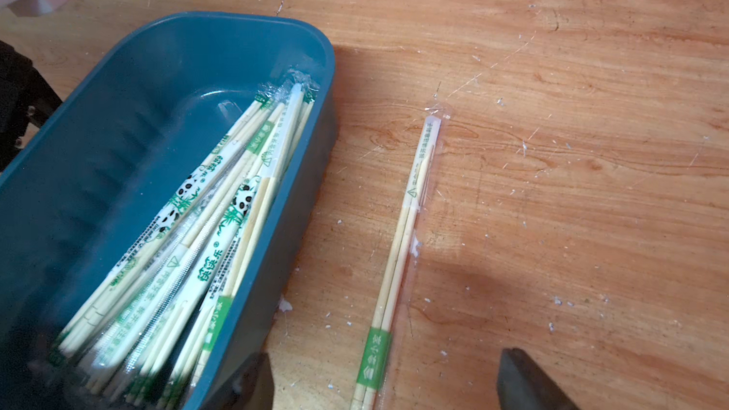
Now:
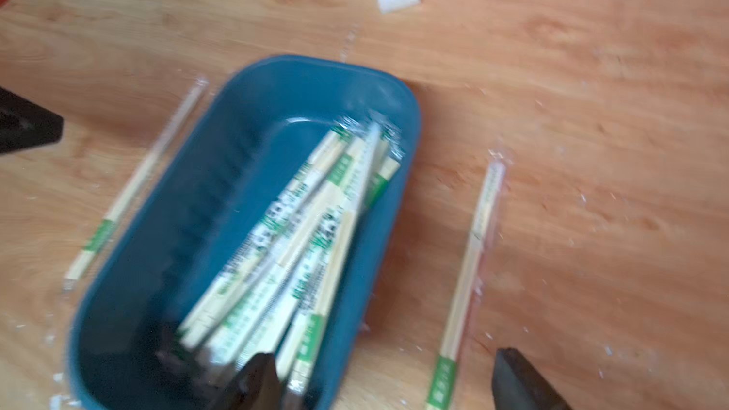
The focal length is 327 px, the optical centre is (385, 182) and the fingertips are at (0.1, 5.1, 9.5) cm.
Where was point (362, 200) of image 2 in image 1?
[280, 164]
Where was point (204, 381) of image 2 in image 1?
[86, 389]
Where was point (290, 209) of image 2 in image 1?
[201, 184]
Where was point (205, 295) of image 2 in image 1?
[97, 290]
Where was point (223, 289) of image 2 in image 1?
[116, 279]
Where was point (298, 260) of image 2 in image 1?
[207, 238]
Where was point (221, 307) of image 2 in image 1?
[112, 300]
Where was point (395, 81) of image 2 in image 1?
[310, 29]
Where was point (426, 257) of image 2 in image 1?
[358, 223]
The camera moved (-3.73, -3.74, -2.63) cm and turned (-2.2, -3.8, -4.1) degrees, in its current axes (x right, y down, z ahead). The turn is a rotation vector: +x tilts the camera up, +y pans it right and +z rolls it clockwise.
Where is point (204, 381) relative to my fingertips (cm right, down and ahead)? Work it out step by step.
In image 1: (86, 389)
Lens distortion: small
With the camera's turn undone = (86, 389) rotated by (2.2, 3.8, 4.1) degrees = (117, 342)
Disparity in x = 117 - 204 = -87 px
Pixels from centre = 117 - 385 = -268 px
Depth = (focal length · move right - pixels from centre · move ahead) / disparity = (327 · (-3.73) - (-268) · (-2.63)) / (-87) = (-1219.71 - 704.84) / (-87) = -1924.55 / (-87) = 22.1 cm
Right of the camera ≈ -12.3 cm
Down from the camera ≈ 12.5 cm
From the fingertips = (right, down, depth) - fingertips = (-12.3, 12.5, 22.1) - (0.1, 5.1, 9.5) = (-12.4, 7.4, 12.6) cm
Would closing now pinch that exact spot? no
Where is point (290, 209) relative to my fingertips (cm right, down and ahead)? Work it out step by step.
In image 1: (201, 184)
Lens distortion: small
With the camera's turn undone = (201, 184) rotated by (2.2, 3.8, 4.1) degrees = (229, 160)
Disparity in x = 229 - 290 = -61 px
Pixels from centre = 229 - 385 = -156 px
Depth = (focal length · move right - pixels from centre · move ahead) / disparity = (327 · (-3.73) - (-156) · (-2.63)) / (-61) = (-1219.71 - 410.28) / (-61) = -1629.99 / (-61) = 26.7 cm
Right of the camera = (x - centre x) · depth / focal length = (290 - 385) · 26.7 / 327 = -7.8 cm
Down from the camera = (y - centre y) · depth / focal length = (209 - 182) · 26.7 / 327 = 2.2 cm
From the fingertips = (right, down, depth) - fingertips = (-7.8, 2.2, 26.7) - (0.1, 5.1, 9.5) = (-7.9, -2.9, 17.2) cm
Would closing now pinch that exact spot? no
